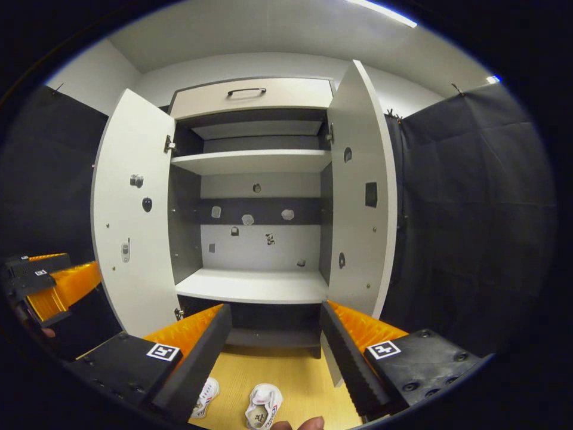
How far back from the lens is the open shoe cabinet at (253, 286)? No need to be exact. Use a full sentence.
The camera is separated from the open shoe cabinet at (253, 286) by 57 cm.

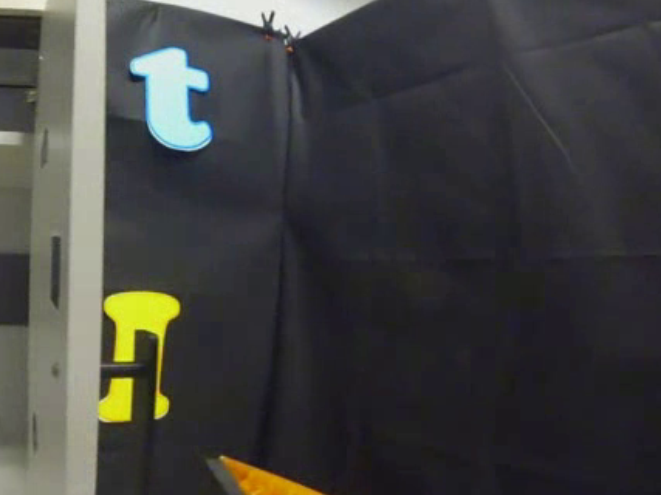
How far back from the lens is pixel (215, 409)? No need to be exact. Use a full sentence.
The camera is separated from pixel (215, 409) by 110 cm.

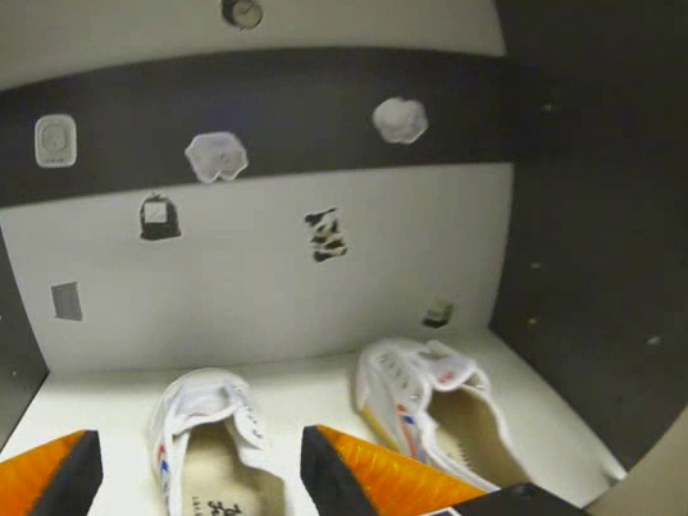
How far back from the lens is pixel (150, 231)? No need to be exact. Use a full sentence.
The camera is separated from pixel (150, 231) by 31 cm.

